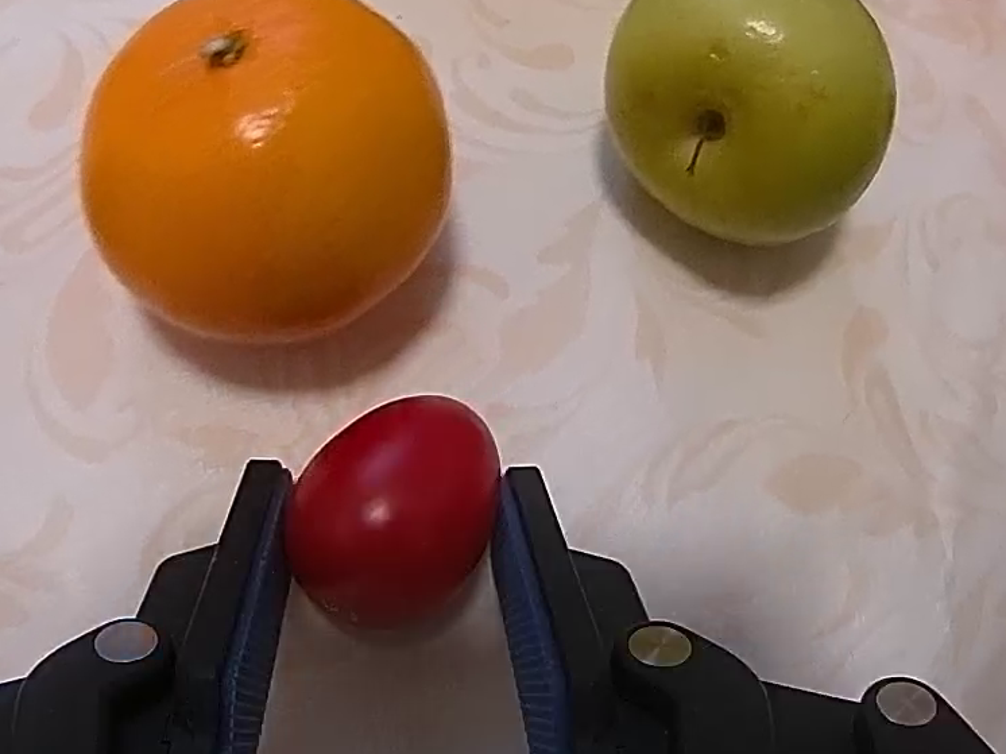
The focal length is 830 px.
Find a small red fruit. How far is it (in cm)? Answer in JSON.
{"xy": [389, 513], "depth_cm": 9.9}
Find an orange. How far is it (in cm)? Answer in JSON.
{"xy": [269, 154], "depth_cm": 10.6}
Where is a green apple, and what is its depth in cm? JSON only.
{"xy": [749, 81], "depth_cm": 11.8}
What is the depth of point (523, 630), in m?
0.09
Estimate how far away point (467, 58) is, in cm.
17.1
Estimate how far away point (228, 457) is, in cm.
13.2
